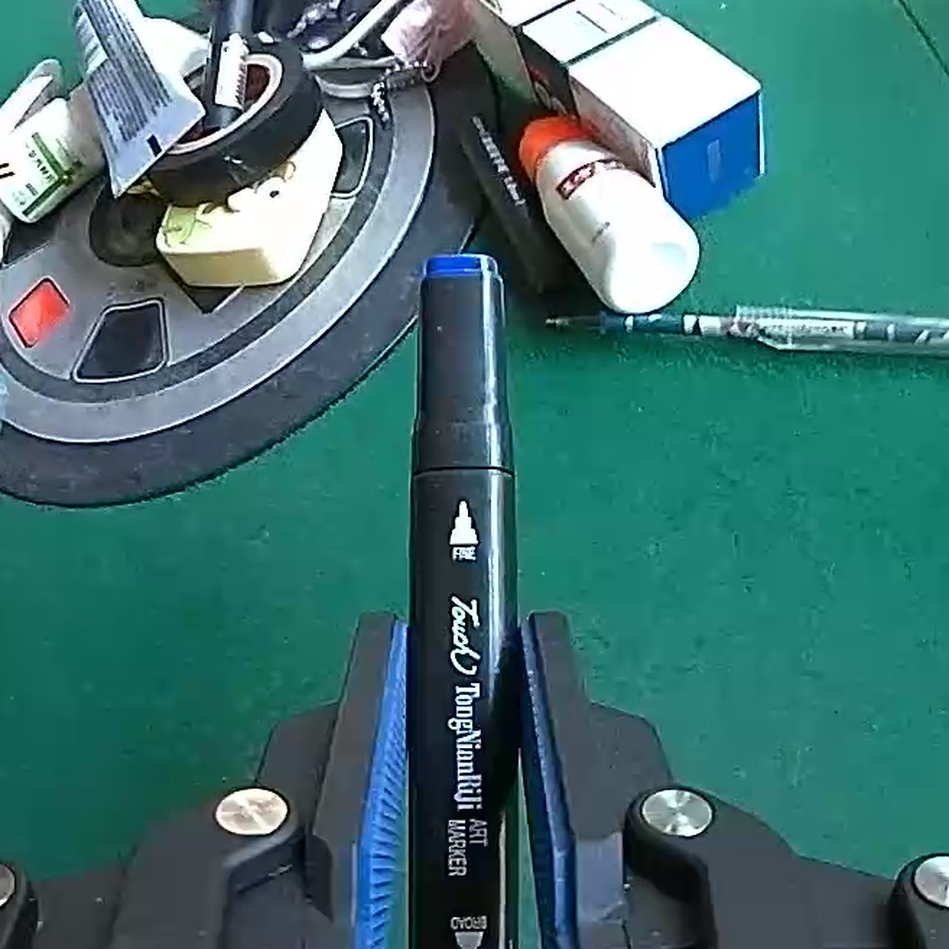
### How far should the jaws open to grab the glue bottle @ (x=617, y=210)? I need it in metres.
0.027 m

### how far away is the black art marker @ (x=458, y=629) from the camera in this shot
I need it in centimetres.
11.2 cm

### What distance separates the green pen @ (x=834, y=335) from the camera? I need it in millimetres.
200 mm

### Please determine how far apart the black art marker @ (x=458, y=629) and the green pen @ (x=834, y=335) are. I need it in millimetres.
135 mm

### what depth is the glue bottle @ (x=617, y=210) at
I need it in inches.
7.9 in

